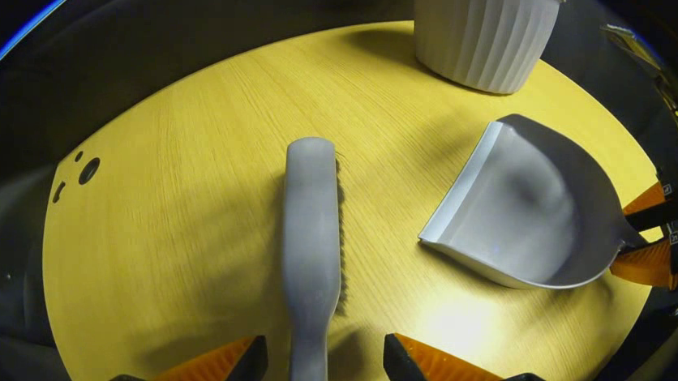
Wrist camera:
1. The desktop seen at (x=171, y=251) — depth? No need to be exact.
About 21 cm
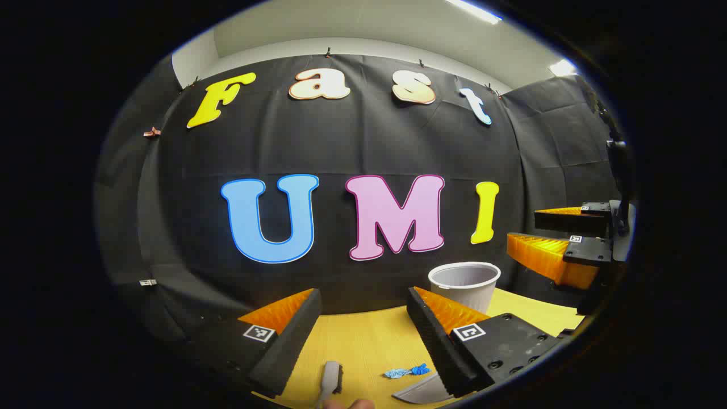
2. The desk seen at (x=363, y=341) — depth? No need to be exact.
About 45 cm
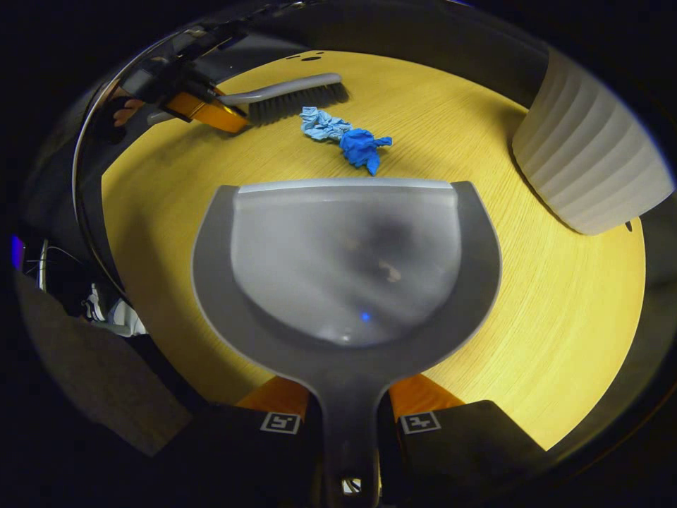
3. The grey dustpan seen at (x=345, y=262) — depth? No need to be exact.
About 16 cm
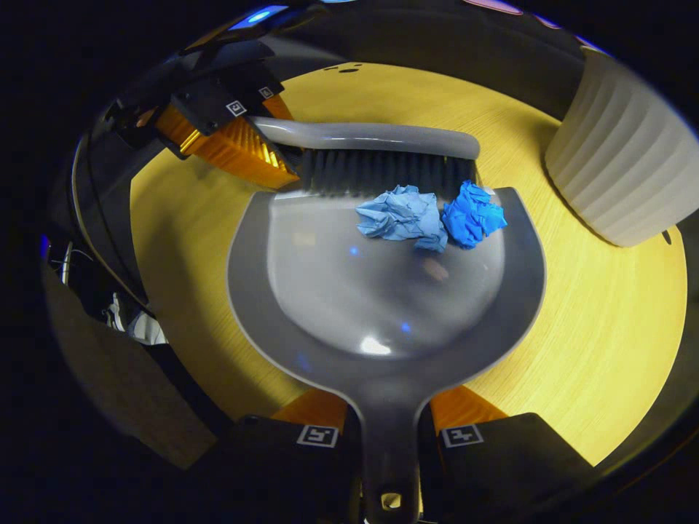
4. The grey dustpan seen at (x=384, y=306) — depth? No need to be exact.
About 15 cm
